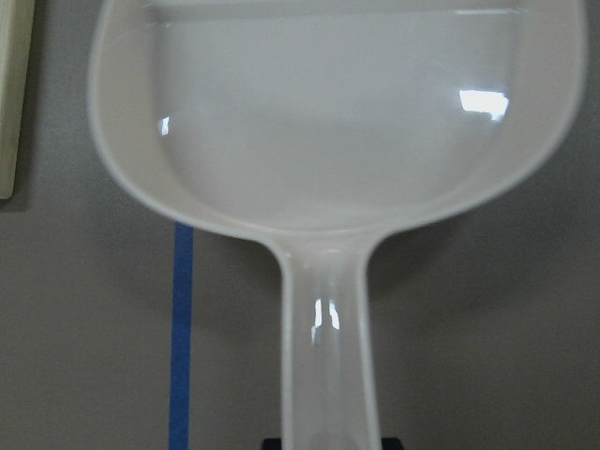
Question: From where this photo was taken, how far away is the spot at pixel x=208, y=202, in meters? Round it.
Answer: around 0.23 m

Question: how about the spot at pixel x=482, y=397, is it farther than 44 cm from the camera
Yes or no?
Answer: no

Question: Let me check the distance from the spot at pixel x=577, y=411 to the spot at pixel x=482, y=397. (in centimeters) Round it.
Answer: around 4 cm

